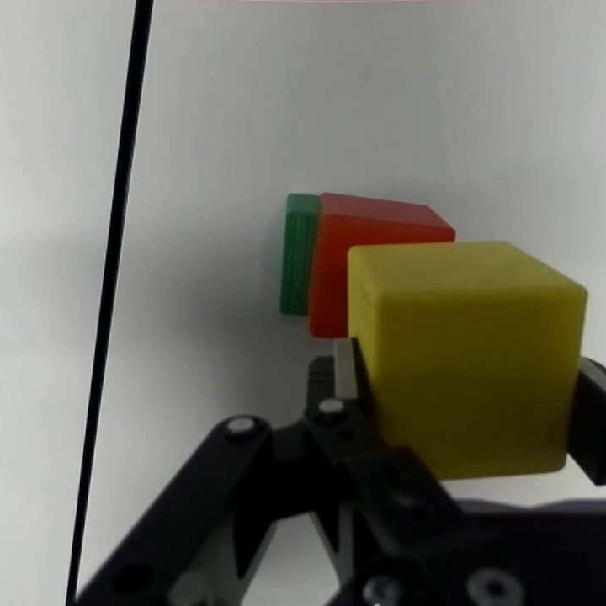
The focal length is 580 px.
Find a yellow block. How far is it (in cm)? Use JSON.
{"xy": [466, 314], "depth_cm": 13.5}
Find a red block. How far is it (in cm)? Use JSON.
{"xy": [358, 220], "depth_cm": 21.2}
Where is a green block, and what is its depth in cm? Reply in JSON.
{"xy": [301, 203], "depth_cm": 27.6}
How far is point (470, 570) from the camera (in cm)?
7.4
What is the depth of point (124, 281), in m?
0.31
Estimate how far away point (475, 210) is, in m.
0.31
